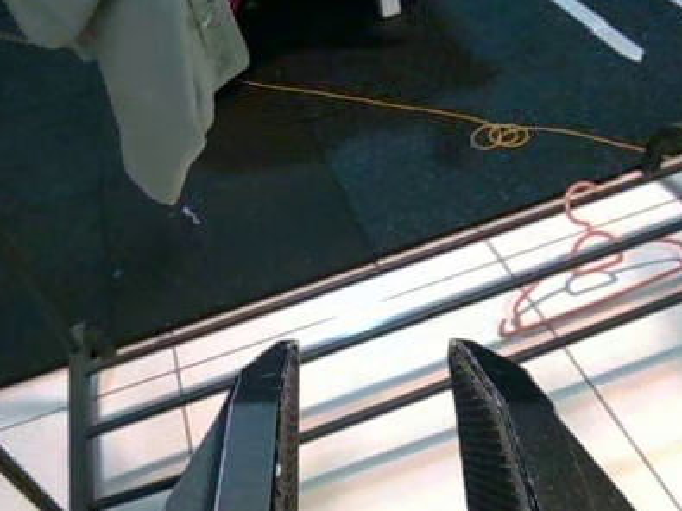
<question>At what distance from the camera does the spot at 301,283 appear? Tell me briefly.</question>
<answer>Depth: 1183 mm.</answer>
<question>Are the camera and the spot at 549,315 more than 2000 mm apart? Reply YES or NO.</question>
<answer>NO</answer>
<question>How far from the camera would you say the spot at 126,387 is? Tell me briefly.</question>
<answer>About 1073 mm from the camera.</answer>
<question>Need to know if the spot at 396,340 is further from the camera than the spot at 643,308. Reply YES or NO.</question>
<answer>YES</answer>
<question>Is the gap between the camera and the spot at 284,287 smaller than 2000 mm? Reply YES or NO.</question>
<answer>YES</answer>
